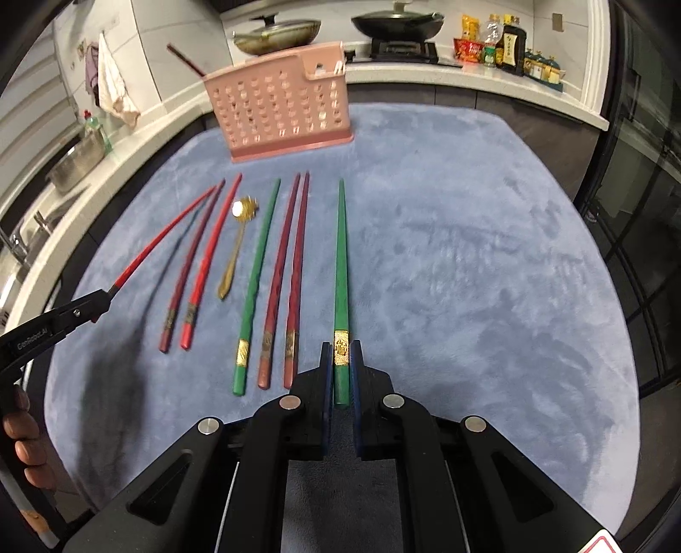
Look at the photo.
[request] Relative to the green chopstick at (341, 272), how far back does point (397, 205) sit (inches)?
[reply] approx. 2.2 inches
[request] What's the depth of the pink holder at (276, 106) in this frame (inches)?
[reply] approx. 10.8 inches
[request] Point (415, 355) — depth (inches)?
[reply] approx. 6.3 inches
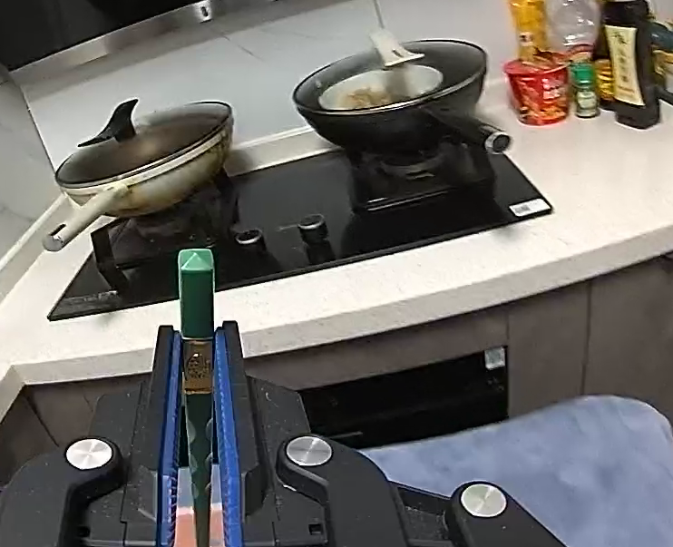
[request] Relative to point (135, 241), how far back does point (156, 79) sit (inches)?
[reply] approx. 6.3 inches
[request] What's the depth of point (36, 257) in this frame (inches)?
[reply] approx. 39.6 inches
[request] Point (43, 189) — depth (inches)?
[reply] approx. 43.2 inches
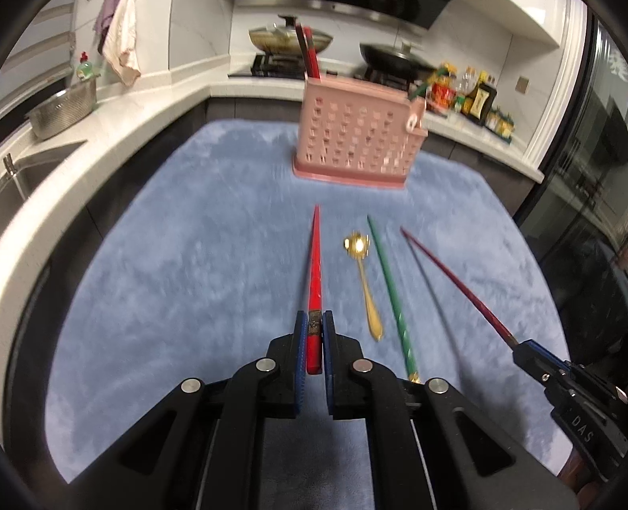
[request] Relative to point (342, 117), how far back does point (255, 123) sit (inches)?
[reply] approx. 7.4 inches
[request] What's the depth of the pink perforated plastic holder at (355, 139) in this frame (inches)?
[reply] approx. 11.9 inches
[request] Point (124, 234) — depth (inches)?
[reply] approx. 9.2 inches
